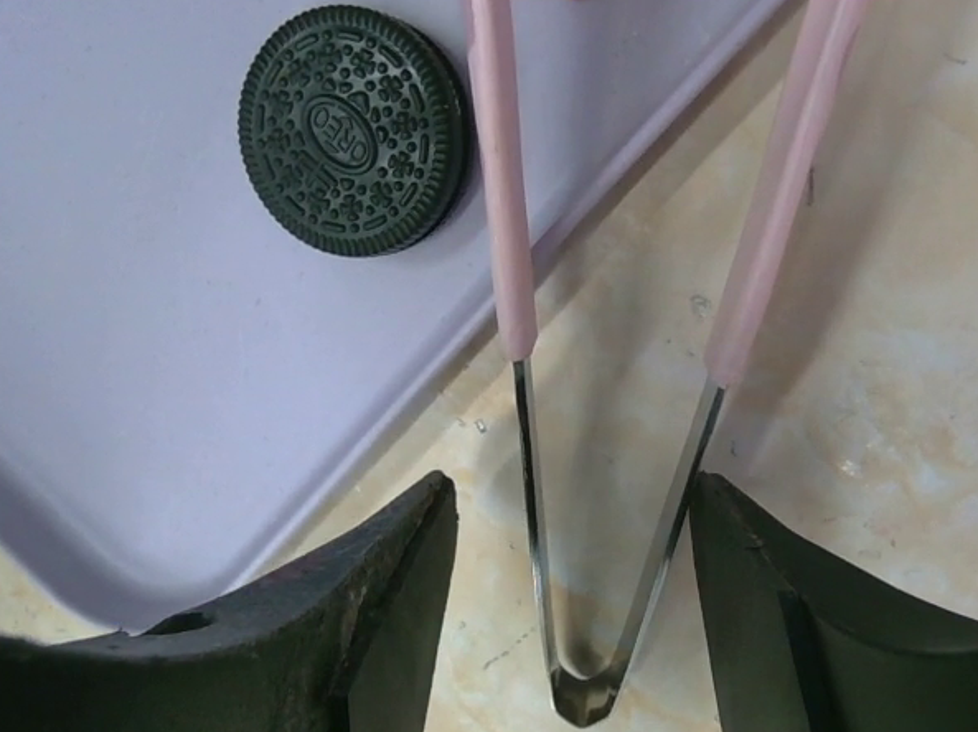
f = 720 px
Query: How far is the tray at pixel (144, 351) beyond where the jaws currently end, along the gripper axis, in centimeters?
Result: 3.5
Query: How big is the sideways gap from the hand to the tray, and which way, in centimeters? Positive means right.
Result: -10.4
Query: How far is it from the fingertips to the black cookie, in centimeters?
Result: 8.3
